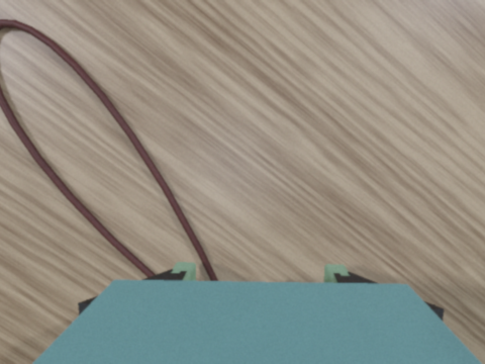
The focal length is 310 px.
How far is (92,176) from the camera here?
0.169 m

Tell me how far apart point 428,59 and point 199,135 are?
13.2 centimetres

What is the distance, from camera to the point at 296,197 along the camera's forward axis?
0.174 metres

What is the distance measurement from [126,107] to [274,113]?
7.7 cm

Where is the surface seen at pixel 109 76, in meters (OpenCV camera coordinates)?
(-0.068, -0.054, 0.163)

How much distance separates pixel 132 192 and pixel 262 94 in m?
0.087

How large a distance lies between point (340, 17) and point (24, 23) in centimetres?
15.7

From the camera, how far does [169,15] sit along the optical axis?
0.161 m

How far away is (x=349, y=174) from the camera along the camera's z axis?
173mm

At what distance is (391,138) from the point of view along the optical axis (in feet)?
0.564

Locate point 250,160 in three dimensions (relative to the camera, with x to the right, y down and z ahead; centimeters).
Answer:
(0.5, -1.2, 17.0)

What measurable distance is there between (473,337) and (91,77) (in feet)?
0.877

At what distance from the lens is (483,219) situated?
0.179 m

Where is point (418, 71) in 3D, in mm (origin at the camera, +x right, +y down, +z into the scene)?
(97, -61, 168)

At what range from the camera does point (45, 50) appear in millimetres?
161

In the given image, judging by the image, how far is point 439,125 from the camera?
0.564 ft

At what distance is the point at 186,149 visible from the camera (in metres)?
0.169
